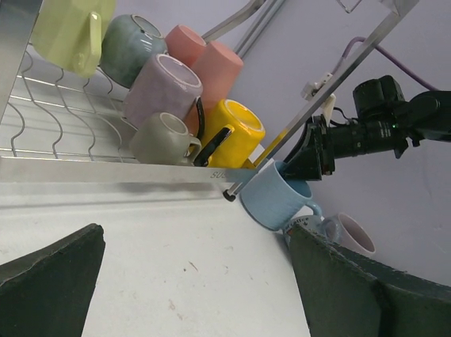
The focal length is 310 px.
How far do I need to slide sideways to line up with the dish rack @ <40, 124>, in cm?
19.9 cm left
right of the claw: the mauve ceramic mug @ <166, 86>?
No
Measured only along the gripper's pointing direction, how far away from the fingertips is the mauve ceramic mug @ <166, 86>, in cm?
About 26.8 cm
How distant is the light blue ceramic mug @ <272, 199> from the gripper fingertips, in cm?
About 38.3 cm
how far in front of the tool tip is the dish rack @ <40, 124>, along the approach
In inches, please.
About 8.9 in
